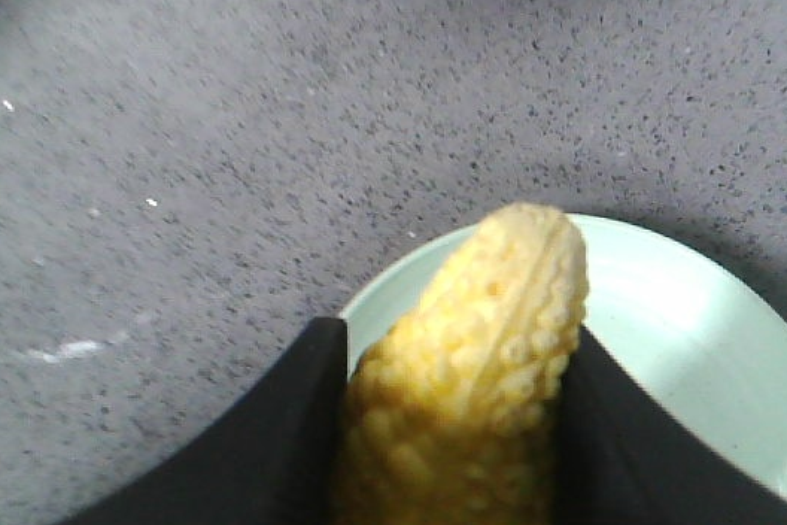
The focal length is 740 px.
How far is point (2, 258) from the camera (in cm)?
35.2
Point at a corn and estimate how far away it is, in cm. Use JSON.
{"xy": [446, 454], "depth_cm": 10.0}
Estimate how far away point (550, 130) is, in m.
0.313
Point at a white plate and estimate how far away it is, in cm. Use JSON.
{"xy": [689, 330], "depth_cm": 26.3}
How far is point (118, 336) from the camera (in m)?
0.328
